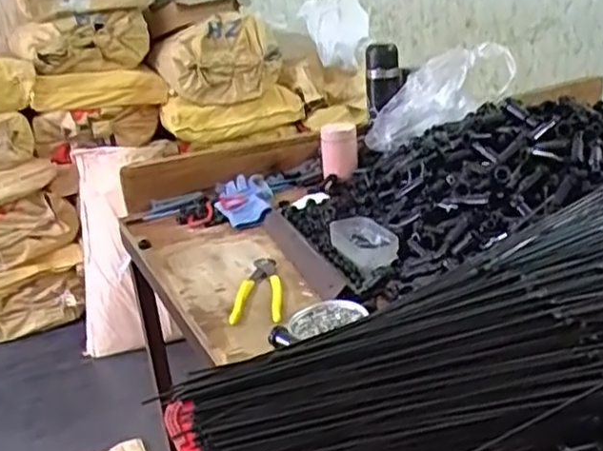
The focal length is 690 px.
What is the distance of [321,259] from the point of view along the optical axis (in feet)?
3.109

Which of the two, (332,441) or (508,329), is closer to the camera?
(332,441)

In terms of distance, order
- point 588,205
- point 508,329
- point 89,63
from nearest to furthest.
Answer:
point 508,329 < point 588,205 < point 89,63

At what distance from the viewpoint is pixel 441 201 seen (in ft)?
3.044

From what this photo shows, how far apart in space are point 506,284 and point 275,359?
0.215 m

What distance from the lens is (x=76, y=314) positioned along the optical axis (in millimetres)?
2357

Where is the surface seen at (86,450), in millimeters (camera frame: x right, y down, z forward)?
(-539, 565, 1733)

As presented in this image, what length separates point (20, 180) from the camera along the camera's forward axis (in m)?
2.170

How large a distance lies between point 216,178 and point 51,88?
1122mm

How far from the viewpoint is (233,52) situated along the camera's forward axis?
7.076 ft

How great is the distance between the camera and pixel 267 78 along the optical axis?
2210mm

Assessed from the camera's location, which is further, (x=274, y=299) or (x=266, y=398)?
(x=274, y=299)

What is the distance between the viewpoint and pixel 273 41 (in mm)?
2157

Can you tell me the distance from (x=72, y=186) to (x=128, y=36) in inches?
20.77

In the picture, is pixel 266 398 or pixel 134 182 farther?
pixel 134 182

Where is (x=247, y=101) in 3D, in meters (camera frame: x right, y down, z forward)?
(-0.171, -0.392, 2.172)

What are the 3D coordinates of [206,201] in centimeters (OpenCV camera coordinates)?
(-16.2, -4.1, 117.3)

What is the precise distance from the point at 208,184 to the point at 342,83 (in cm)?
111.7

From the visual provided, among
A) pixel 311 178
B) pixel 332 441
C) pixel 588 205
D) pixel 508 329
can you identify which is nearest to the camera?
pixel 332 441

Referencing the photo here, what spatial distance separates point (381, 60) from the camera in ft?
4.152

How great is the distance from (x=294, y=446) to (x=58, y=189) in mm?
1848

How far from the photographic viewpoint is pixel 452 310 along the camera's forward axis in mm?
585

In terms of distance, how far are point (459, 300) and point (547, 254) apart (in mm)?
110
